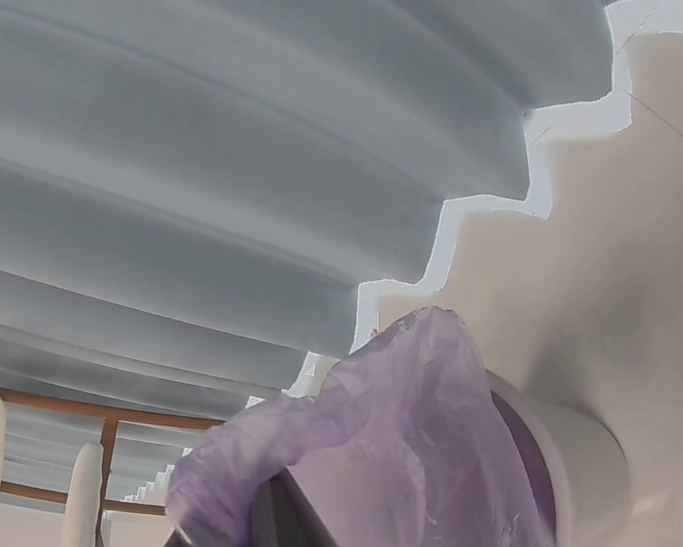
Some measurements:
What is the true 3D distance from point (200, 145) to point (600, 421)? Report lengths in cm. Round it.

55 cm

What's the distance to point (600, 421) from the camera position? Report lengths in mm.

376 mm

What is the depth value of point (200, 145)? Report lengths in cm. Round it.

42 cm

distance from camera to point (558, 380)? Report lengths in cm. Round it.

43 cm

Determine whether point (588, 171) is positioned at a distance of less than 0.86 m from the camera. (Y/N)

Y

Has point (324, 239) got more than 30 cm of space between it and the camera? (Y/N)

Y

